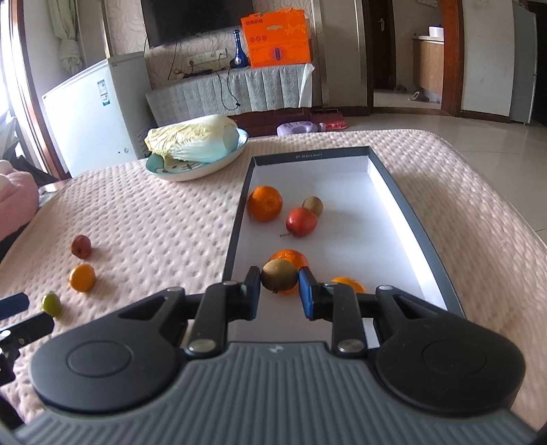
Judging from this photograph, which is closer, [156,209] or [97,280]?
[97,280]

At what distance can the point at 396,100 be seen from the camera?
2340mm

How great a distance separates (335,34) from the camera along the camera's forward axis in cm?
159.2

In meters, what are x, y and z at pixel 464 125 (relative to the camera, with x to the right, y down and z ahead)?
(1.733, -0.792, 1.784)

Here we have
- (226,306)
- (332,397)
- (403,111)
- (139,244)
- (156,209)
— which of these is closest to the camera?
(332,397)

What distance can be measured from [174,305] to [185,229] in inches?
10.09

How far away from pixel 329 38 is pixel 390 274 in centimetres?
199.7

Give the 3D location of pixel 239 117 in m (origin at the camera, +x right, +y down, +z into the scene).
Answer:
(-0.264, -0.647, 1.684)

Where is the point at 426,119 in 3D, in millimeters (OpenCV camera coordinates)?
(1356, -825, 1912)

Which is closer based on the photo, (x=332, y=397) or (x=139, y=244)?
(x=332, y=397)

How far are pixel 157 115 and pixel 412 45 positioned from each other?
3.088 m

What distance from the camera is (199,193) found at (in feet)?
1.247

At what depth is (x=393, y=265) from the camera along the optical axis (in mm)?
223

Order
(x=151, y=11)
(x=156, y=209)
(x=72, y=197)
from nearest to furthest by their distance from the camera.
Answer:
(x=156, y=209)
(x=72, y=197)
(x=151, y=11)

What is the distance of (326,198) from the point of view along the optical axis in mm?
322

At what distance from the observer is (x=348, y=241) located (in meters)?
0.258

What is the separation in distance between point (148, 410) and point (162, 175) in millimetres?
404

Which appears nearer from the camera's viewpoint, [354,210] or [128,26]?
[354,210]

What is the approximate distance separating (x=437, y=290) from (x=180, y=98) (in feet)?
6.123

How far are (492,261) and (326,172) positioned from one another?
0.255 m

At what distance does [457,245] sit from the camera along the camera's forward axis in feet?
0.741

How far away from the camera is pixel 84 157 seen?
161.0 cm

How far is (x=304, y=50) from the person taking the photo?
137.4cm
